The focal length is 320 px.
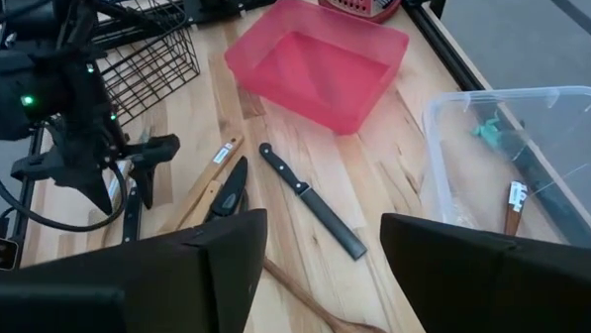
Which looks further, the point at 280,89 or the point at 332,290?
the point at 280,89

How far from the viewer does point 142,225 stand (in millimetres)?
472

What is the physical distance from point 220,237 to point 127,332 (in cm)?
3.0

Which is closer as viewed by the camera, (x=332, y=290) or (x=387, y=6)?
(x=332, y=290)

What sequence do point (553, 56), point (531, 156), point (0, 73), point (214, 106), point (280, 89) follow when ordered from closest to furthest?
1. point (0, 73)
2. point (531, 156)
3. point (280, 89)
4. point (214, 106)
5. point (553, 56)

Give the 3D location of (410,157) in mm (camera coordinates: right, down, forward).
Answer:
(171, -14, 476)

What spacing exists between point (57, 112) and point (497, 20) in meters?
2.15

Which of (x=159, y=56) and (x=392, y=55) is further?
(x=159, y=56)

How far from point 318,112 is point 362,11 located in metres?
0.24

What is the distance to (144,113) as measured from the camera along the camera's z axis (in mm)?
584

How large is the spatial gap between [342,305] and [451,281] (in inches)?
13.67

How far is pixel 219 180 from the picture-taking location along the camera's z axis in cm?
49.7

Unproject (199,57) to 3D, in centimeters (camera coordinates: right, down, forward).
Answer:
(-19.1, -21.6, 64.0)

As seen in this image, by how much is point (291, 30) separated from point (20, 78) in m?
0.46

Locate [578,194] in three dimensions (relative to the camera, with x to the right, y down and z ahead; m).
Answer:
(0.346, 0.034, 0.384)

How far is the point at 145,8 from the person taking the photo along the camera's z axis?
736 mm

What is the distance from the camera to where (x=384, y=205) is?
1.457ft

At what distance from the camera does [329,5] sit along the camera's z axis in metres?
0.64

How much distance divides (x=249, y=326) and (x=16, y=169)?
48.6cm

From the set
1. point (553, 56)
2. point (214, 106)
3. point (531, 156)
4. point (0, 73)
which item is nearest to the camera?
point (0, 73)

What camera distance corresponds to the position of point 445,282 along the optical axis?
0.07 meters

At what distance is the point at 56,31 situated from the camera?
1.087ft

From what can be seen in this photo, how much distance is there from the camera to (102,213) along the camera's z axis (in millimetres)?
491
